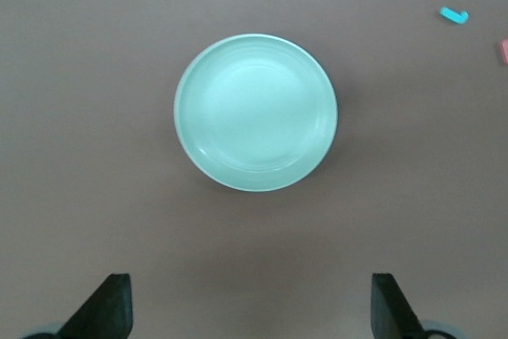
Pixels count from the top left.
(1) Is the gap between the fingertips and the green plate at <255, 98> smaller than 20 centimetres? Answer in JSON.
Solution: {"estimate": false}
